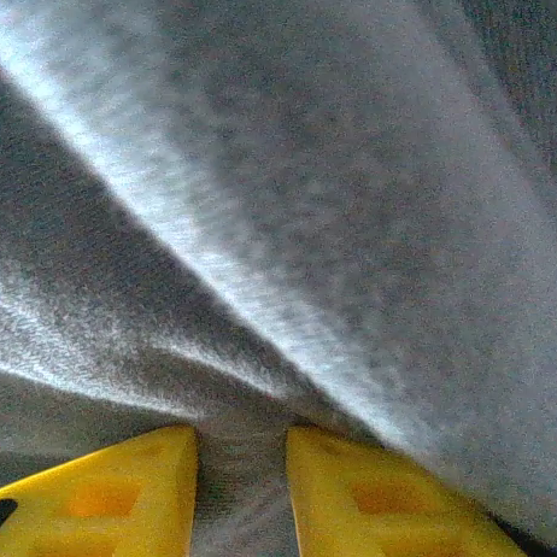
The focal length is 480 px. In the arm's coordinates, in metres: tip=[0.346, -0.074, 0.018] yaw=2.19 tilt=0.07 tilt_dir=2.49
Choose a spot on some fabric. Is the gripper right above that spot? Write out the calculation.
Fabric: at (390, 261)
Spot straight below the gripper: (244, 448)
Offset right in the image: about 0.016 m
Offset up in the image: about 0.048 m
Image right, in the arm's axes = (cos(yaw), sin(yaw)) = (cos(2.19), sin(2.19)) = (-0.580, 0.814)
Image up, in the arm's axes = (-sin(yaw), cos(yaw)) = (-0.814, -0.580)
Move = offset right * image right + offset up * image up = 0.016 * (-0.580, 0.814) + 0.048 * (-0.814, -0.580) = (-0.048, -0.015) m
Target = tip + move = (0.346, -0.074) + (-0.048, -0.015) = (0.298, -0.089) m
Length of the move = sqrt((-0.048)^2 + (-0.015)^2) = 0.050 m
Lined up (within 0.02 m)? 0.050 >= 0.02, so no
